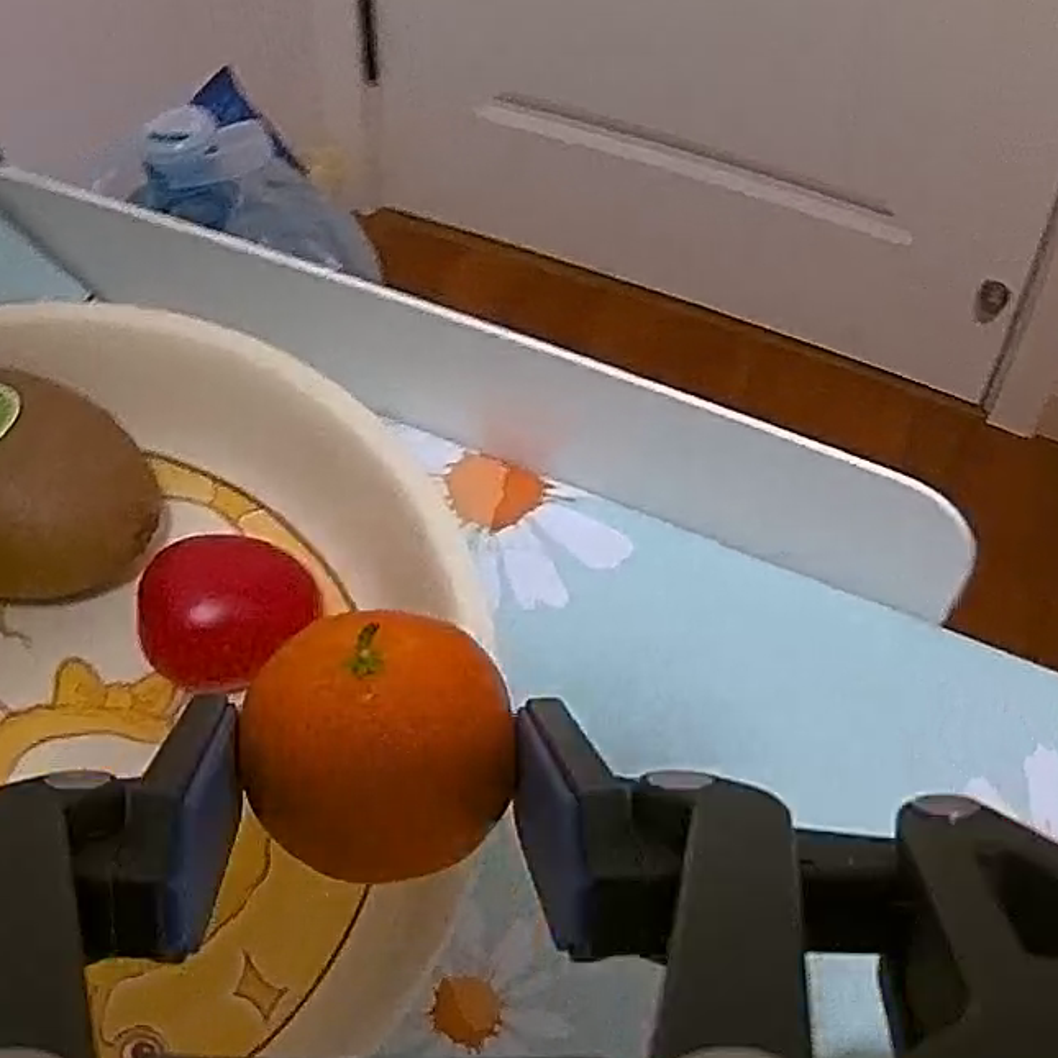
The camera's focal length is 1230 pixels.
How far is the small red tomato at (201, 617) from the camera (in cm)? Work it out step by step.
True size ≈ 3.2 cm
Opposite edges: (152, 664), (277, 548)
Size in pixels = √((277 - 152)² + (664 - 548)²) = 171 px
Depth = focal length × true size / size in pixels = 1230 × 3.2 / 171 = 23.0 cm
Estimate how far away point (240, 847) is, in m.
0.214
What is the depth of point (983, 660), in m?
0.229
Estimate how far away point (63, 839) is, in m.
0.087
